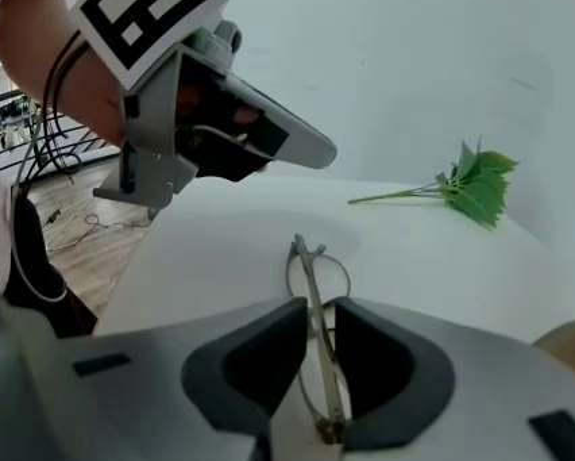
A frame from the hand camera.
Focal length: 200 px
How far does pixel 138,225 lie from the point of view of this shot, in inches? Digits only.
51.3
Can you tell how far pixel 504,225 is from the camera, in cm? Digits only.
25.3
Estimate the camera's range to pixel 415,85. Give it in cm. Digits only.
41.6
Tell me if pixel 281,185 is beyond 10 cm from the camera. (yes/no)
yes
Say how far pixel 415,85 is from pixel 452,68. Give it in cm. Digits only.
12.0
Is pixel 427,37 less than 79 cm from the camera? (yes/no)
yes
